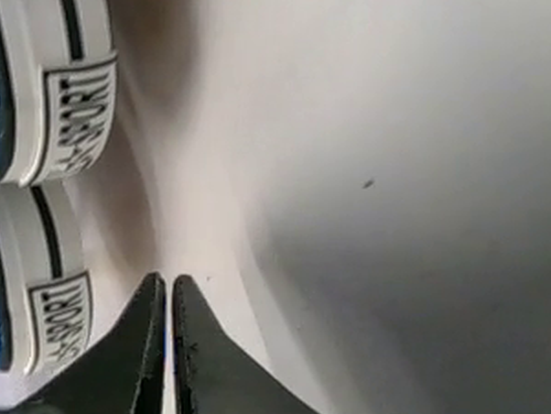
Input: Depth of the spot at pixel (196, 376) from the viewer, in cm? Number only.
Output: 9.3
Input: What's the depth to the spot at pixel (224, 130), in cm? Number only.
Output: 16.7
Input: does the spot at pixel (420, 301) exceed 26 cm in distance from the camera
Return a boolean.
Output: False
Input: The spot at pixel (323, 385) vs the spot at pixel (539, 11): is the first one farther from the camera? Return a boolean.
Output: True
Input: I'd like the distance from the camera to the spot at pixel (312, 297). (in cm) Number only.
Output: 14.4
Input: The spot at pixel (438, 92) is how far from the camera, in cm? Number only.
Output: 10.6
